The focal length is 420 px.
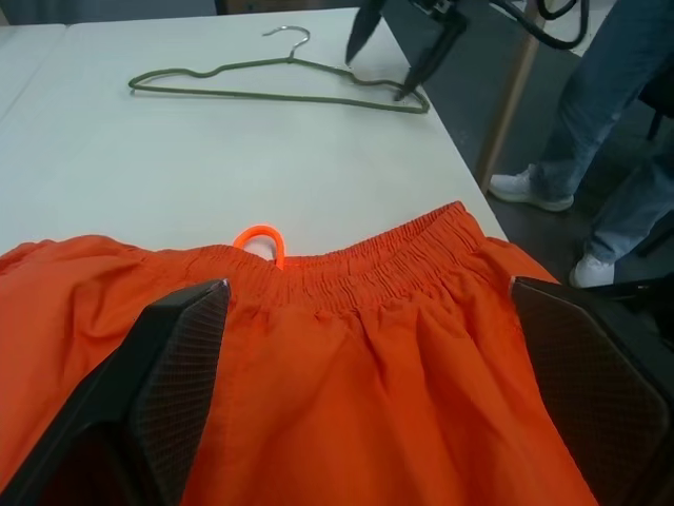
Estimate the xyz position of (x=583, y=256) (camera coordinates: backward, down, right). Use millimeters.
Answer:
(-1061, 6, 632)

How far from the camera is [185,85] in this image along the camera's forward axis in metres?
0.400

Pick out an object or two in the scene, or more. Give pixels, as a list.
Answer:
- hanger (273, 98)

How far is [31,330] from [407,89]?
33.3 cm

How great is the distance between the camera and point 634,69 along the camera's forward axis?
2.849ft

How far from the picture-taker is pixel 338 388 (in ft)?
0.595

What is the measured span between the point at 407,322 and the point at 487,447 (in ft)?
0.217

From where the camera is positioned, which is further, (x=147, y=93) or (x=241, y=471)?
(x=147, y=93)

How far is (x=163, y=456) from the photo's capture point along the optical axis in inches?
2.54

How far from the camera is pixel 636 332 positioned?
2.68 inches

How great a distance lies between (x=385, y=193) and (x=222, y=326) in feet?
0.690

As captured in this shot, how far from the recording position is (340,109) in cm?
36.8

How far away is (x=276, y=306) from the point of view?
20.4 cm

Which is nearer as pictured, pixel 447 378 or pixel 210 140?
pixel 447 378

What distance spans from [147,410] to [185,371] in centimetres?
1.4

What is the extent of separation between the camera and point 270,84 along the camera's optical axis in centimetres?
39.7

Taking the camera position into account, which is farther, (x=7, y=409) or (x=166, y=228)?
(x=166, y=228)

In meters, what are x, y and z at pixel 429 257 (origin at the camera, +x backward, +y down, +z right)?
(-0.223, 0.002, 0.049)
